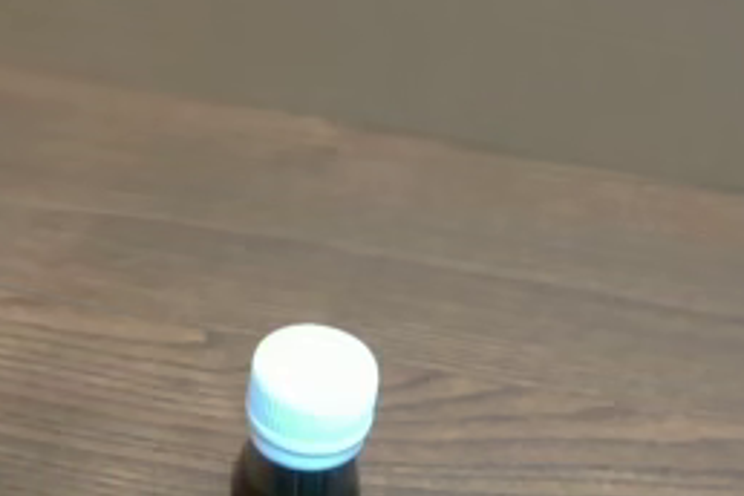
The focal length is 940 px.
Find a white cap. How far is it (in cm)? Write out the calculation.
Pixel: (315, 361)
Edge pixels: (249, 396), (376, 396)
Size in the image = 376 - 249 = 127 px
Actual size ≈ 2.8 cm
Depth = focal length * actual size / size in the image = 940 * 2.8 / 127 = 20.7 cm
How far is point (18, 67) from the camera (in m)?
0.625
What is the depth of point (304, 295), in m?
0.438
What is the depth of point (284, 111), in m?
0.613
